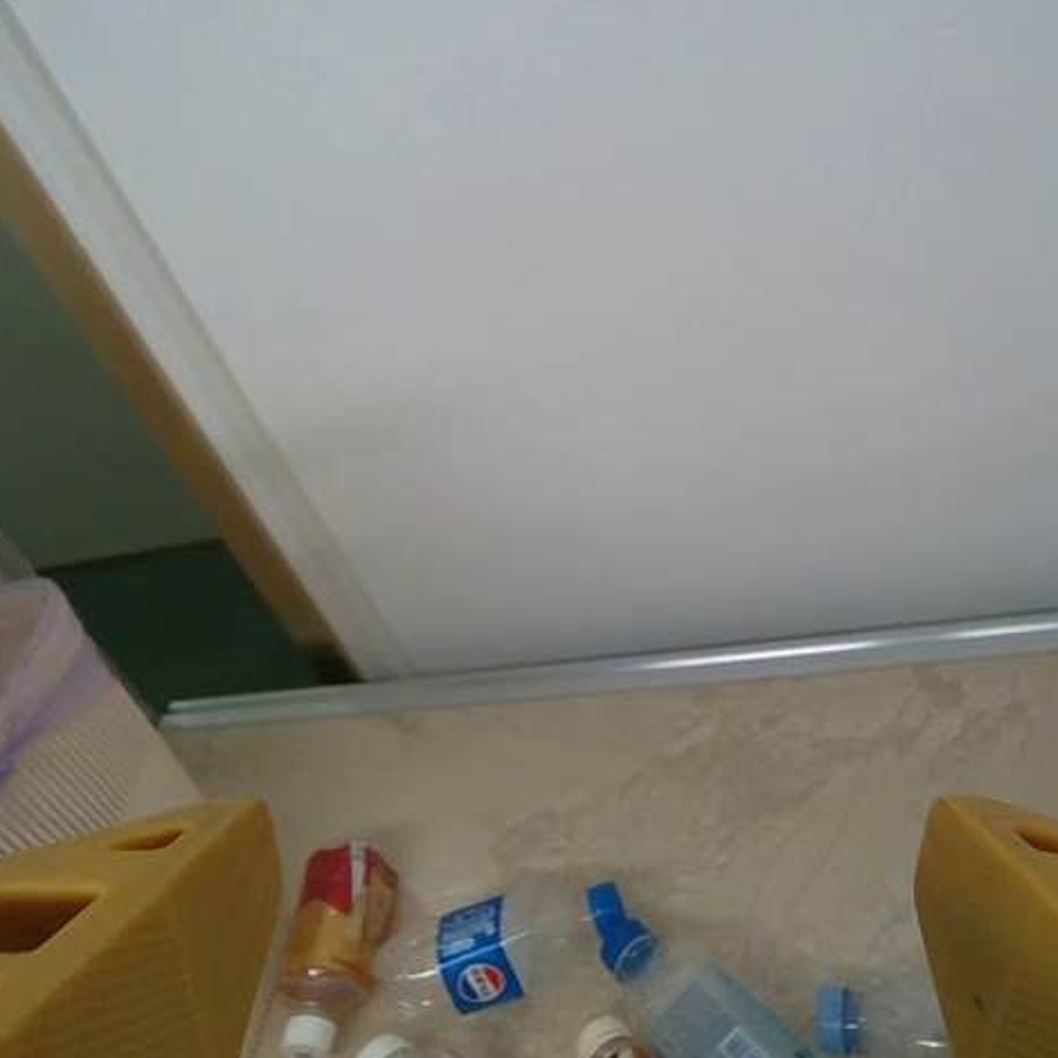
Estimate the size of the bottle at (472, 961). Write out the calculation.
Physical size ≈ 13.6 cm
Opposite edges: (387, 1001), (592, 906)
Apparent size = sqrt((592 - 387)^2 + (1001 - 906)^2) = 226 px
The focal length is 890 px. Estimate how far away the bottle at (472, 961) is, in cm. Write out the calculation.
Distance = focal length * physical size / apparent size = 890 * 13.6 / 226 = 53.6 cm
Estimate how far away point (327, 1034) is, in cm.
54.5
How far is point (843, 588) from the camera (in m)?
0.757
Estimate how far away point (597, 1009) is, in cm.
53.3
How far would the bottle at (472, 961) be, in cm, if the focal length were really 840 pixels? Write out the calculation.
Distance = focal length * physical size / apparent size = 840 * 13.6 / 226 = 50.5 cm
